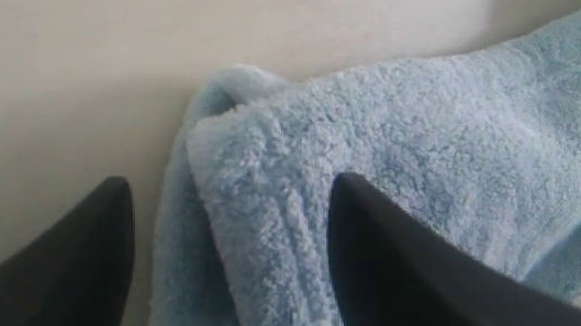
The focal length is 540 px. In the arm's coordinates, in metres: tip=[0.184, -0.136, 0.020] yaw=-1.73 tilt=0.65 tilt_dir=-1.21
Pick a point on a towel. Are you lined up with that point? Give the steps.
Towel: at (471, 138)
Where the gripper would land if lowered straight down: (240, 238)
Error right in the image ≈ 0.074 m
Error up in the image ≈ 0.018 m
Image right, in the arm's axes = (cos(yaw), sin(yaw)) = (cos(-1.73), sin(-1.73)) = (-0.159, -0.987)
Image up, in the arm's axes = (-sin(yaw), cos(yaw)) = (0.987, -0.159)
Move = error right * image right + error up * image up = 0.074 * (-0.159, -0.987) + 0.018 * (0.987, -0.159) = (0.006, -0.076) m
New position = tip + move = (0.184, -0.136) + (0.006, -0.076) = (0.190, -0.212) m
Distance to move = sqrt(0.006^2 + (-0.076)^2) = 0.076 m
Lined up (within 0.02 m)? 0.076 >= 0.02, so no
